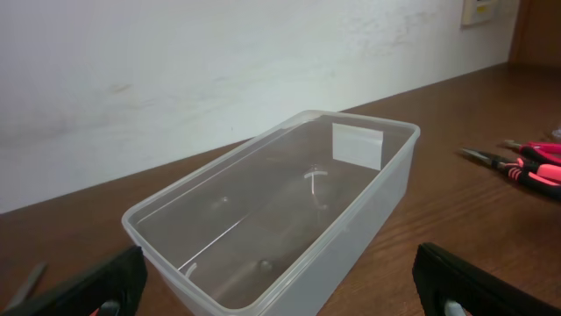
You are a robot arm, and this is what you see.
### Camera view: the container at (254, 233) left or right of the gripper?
Left, as far as I can tell.

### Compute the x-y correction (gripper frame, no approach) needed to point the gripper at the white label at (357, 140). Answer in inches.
The gripper should go 4.4 inches to the right and 3.6 inches down.

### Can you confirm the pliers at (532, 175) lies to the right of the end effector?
Yes

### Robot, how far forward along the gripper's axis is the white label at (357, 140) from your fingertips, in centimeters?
32.2 centimeters in the pointing direction.

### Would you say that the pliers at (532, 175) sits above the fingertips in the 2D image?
Yes.

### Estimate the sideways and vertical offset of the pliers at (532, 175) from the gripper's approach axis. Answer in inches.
Aligning the claw with the pliers at (532, 175) in the tool frame takes 13.0 inches to the right and 4.3 inches down.

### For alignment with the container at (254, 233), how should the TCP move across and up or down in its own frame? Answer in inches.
The in-plane displacement from the gripper axis to the container at (254, 233) amounts to 1.4 inches to the left and 7.2 inches down.

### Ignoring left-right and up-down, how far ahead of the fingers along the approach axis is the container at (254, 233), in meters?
0.225 meters along the approach axis.

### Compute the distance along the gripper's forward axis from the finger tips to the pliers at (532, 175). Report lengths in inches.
Roughly 9.9 inches ahead of the tips.

